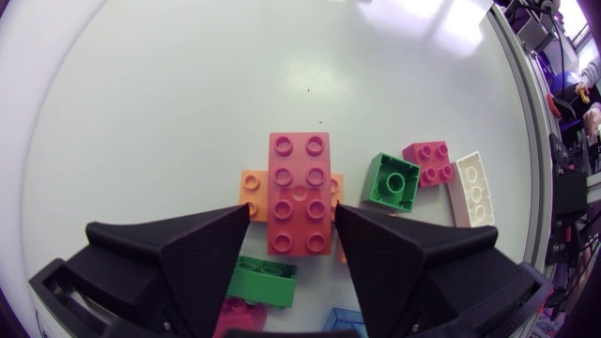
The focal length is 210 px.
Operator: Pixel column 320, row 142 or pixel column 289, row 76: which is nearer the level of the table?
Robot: pixel column 289, row 76
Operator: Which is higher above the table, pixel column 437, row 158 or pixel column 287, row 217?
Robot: pixel column 287, row 217
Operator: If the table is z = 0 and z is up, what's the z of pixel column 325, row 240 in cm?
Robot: approx. 4.4 cm
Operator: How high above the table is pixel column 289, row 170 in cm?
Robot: approx. 4.3 cm
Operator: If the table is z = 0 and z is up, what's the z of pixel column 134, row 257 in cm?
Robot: approx. 9.8 cm
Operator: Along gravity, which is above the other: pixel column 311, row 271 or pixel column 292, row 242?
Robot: pixel column 292, row 242
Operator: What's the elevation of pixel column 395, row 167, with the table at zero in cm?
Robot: approx. 1.8 cm
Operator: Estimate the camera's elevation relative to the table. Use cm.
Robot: approx. 14.6 cm
